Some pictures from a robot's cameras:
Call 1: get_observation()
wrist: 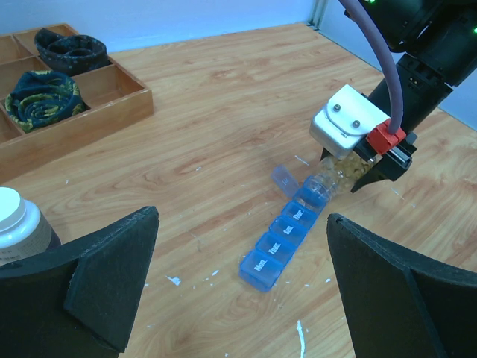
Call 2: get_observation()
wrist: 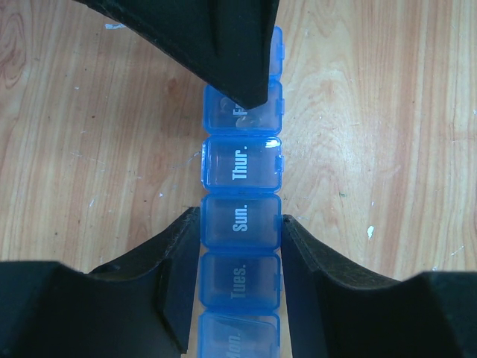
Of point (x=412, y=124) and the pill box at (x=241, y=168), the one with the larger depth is point (x=412, y=124).
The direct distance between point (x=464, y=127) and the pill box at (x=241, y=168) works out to 132 millimeters.
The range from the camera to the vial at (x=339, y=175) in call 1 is 349 millimeters.
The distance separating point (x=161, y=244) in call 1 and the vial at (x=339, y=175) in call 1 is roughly 222 millimeters.
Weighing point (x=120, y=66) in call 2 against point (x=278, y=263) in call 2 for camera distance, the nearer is point (x=278, y=263) in call 2.
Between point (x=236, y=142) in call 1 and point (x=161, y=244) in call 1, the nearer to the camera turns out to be point (x=161, y=244) in call 1.
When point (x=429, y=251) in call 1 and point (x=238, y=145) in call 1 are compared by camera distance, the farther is point (x=238, y=145) in call 1.
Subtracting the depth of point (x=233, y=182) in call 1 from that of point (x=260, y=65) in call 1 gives 219 millimeters.
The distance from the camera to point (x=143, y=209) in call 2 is 165 millimeters.
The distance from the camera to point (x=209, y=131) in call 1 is 457 millimeters.
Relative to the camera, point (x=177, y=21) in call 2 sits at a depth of 88 millimeters.
